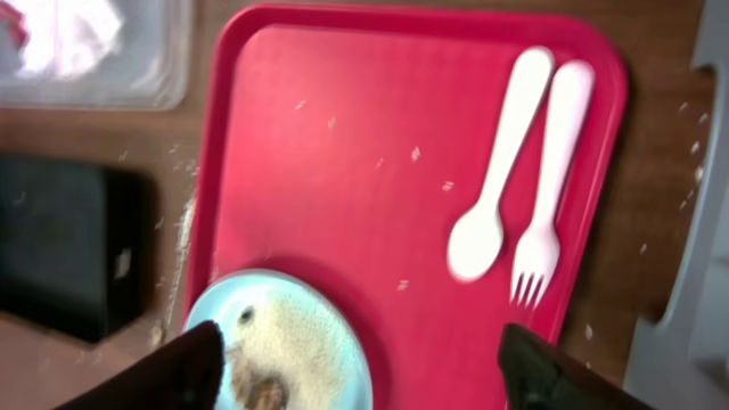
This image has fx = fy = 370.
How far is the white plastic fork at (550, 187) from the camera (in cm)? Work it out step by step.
Physical size ≈ 16.0 cm
Edges: (527, 304), (576, 61)
Size in pixels = √((576 − 527)² + (304 − 61)²) = 248 px
Distance from the camera = focal length × physical size / size in pixels = 370 × 16.0 / 248 = 23.9 cm
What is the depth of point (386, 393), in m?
0.294
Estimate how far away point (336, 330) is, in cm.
29.9
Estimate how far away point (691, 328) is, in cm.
18.3
